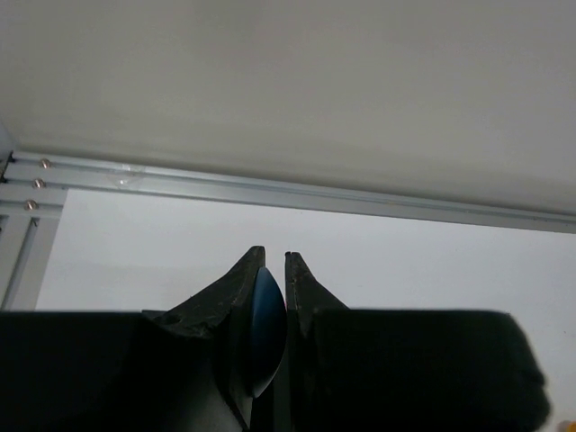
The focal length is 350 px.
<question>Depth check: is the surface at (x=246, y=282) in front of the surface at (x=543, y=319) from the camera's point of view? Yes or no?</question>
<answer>yes</answer>
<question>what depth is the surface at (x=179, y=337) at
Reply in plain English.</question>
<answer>The surface at (x=179, y=337) lies at roughly 0.042 meters from the camera.</answer>
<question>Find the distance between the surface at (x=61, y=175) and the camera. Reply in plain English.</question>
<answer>The surface at (x=61, y=175) appears at a camera distance of 0.413 meters.</answer>
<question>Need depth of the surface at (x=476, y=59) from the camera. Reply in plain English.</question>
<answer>The camera is separated from the surface at (x=476, y=59) by 0.347 meters.</answer>
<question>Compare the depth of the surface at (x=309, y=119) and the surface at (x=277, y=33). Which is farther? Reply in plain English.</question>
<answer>Between the surface at (x=309, y=119) and the surface at (x=277, y=33), the object deeper in the scene is the surface at (x=309, y=119).</answer>
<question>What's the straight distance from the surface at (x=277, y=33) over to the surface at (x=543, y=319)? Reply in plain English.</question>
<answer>Between the surface at (x=277, y=33) and the surface at (x=543, y=319), the distance is 0.519 meters.</answer>
